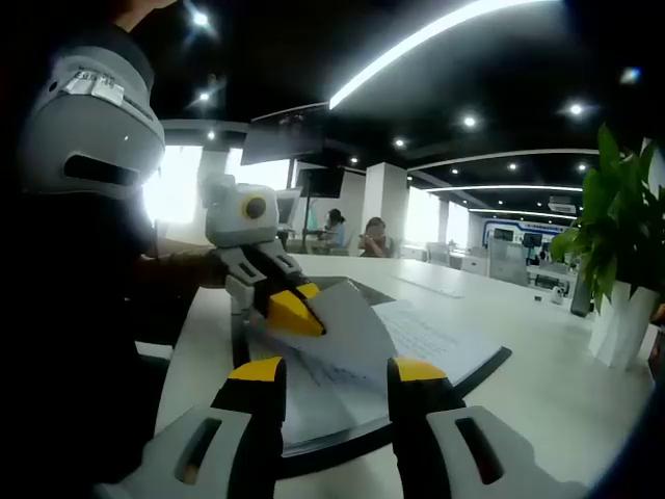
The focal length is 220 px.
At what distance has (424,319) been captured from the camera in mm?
331

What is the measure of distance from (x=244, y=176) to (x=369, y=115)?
286.0 cm

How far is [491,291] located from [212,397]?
768 millimetres

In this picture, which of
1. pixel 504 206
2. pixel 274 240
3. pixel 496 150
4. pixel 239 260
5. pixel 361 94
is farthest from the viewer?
pixel 504 206

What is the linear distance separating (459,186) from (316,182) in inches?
183.89

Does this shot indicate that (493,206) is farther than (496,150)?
Yes

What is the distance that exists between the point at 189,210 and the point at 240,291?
480.9 cm

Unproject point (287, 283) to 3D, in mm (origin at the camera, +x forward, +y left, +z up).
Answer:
(206, 47, -25)

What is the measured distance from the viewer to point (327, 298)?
169 mm

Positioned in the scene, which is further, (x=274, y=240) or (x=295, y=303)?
(x=274, y=240)

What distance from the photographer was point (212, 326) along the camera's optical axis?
0.763 feet

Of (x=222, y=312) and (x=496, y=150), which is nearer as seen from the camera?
(x=222, y=312)

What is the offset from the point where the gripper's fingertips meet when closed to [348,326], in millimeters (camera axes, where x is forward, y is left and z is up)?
(34, 2, 1)

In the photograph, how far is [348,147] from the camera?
13.618ft

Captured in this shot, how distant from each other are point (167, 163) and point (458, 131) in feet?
18.653

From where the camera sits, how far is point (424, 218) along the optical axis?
5772mm

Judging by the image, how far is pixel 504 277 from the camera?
51.37 inches

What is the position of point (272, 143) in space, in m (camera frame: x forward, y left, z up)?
(1.114, 0.371, 0.661)

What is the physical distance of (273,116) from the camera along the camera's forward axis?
3.665ft

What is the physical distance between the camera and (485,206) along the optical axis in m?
5.397

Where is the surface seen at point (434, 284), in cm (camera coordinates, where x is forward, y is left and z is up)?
(64.8, -31.6, -8.8)

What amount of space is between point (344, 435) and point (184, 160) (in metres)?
5.191

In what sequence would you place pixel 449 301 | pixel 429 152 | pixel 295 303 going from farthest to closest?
pixel 429 152 → pixel 449 301 → pixel 295 303

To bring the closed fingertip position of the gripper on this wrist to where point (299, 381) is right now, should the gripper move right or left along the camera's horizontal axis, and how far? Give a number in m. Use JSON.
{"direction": "left", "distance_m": 0.041}

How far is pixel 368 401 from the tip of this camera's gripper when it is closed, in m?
0.057

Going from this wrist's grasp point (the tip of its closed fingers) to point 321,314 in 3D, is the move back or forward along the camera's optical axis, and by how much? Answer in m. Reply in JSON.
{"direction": "forward", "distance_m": 0.042}

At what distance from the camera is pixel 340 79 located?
213.0cm
